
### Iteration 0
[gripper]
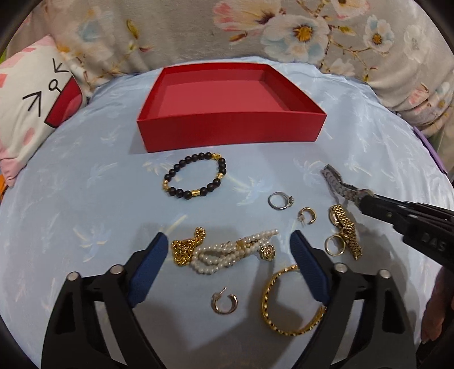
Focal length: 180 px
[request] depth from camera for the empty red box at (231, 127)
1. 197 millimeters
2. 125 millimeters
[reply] 1
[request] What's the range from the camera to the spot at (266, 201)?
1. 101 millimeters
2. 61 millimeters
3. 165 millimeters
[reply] 3
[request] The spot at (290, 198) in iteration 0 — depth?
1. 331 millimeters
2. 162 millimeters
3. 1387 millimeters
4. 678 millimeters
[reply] 2

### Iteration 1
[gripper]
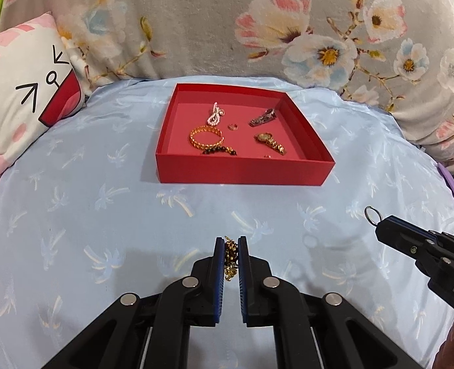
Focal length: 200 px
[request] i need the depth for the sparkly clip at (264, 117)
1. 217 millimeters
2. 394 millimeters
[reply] 2
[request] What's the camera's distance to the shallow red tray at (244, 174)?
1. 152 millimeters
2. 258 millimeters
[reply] 2
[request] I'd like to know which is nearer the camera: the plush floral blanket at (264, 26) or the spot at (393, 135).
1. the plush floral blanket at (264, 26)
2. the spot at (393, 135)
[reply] 1
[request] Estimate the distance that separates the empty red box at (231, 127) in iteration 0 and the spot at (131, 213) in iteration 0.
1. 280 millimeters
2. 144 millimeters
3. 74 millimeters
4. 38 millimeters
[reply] 2
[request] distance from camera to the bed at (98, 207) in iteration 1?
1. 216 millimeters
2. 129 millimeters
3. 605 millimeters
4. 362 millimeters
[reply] 1
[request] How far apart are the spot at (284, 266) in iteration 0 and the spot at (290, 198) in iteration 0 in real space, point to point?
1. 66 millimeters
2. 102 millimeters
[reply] 1
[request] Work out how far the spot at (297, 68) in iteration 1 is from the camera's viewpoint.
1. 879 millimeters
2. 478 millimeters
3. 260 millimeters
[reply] 2
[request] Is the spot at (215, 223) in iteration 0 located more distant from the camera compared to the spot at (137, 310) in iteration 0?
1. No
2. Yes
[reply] 2
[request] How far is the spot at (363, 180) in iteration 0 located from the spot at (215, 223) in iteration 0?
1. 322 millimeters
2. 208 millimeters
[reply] 2
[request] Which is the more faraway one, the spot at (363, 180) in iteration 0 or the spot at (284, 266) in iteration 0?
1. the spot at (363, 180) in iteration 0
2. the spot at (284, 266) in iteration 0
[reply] 1
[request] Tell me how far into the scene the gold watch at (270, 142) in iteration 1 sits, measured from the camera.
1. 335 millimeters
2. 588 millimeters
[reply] 1
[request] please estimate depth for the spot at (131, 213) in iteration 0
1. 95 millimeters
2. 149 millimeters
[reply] 2
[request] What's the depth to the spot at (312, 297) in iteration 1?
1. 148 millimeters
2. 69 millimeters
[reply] 2
